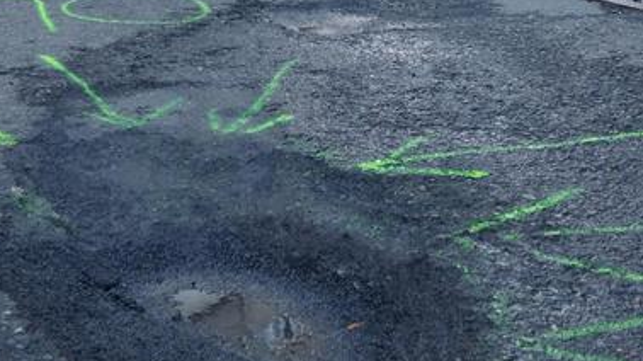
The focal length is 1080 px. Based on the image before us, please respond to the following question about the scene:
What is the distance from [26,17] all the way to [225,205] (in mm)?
2372

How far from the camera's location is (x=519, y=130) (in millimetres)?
3642

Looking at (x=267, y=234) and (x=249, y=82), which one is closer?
(x=267, y=234)

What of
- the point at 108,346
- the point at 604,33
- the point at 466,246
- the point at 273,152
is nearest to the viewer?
the point at 108,346

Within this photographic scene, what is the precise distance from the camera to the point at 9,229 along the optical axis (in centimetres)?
276

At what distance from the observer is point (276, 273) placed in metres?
2.65

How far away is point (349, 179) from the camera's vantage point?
10.5ft

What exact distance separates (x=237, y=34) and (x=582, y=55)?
4.82ft

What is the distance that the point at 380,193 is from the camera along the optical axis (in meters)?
3.12

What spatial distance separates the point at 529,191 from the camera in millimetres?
3144

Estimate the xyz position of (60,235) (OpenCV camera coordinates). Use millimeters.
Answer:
(-672, 143, 2761)

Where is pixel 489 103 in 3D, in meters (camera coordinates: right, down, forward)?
(0.60, -0.28, 3.91)

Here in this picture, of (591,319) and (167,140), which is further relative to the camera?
(167,140)

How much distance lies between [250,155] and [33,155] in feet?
2.21

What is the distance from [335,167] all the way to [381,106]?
628 mm

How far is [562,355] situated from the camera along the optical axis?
2.33 meters

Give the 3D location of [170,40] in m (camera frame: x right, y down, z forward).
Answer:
(-0.66, -0.61, 4.66)

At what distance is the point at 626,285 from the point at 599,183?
66cm

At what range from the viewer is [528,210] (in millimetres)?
3016

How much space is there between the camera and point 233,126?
360 centimetres

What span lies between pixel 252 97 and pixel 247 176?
0.76 metres

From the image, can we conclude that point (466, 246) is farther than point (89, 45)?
No

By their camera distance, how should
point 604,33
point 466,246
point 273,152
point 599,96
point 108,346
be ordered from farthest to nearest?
point 604,33
point 599,96
point 273,152
point 466,246
point 108,346
